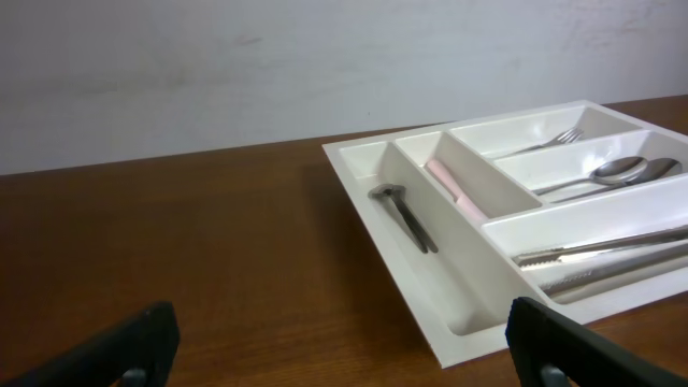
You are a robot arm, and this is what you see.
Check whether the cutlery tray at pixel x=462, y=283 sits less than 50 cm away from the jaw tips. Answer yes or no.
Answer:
Yes.
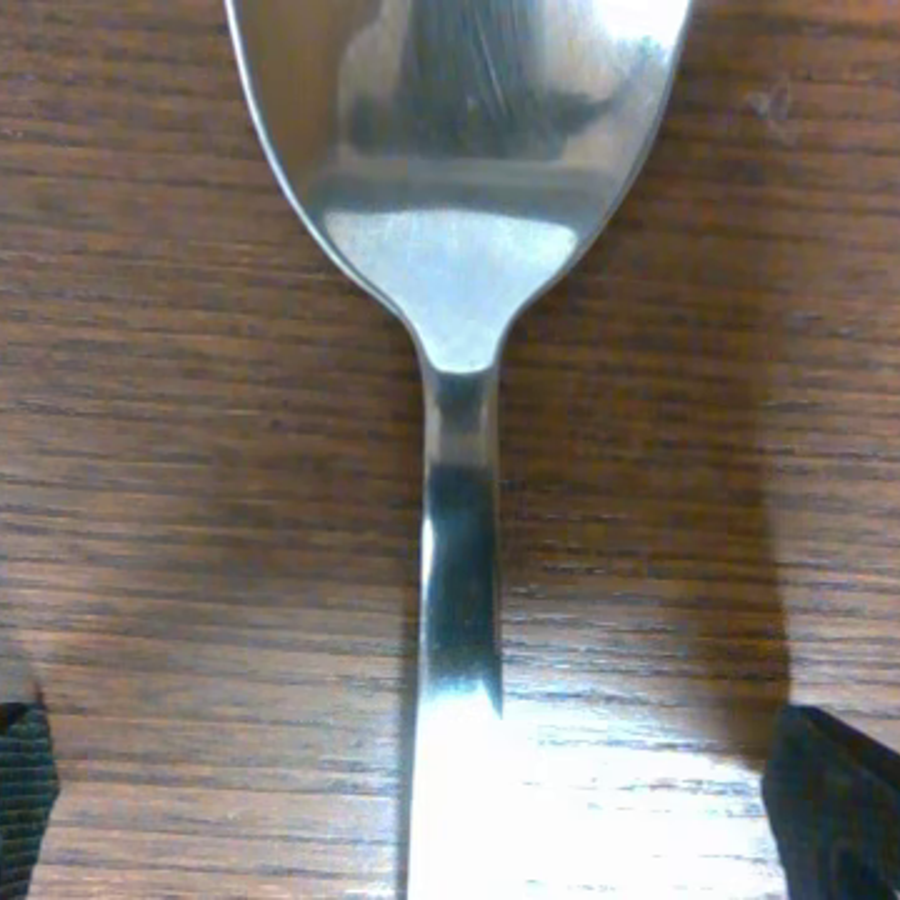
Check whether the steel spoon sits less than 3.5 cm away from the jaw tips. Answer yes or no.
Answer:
No.
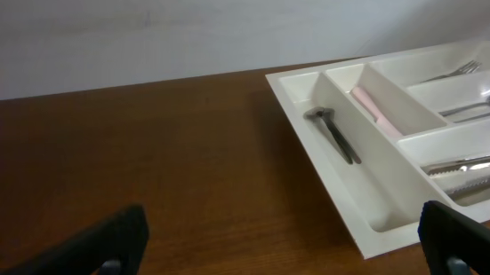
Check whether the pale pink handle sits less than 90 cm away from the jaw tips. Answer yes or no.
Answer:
Yes.
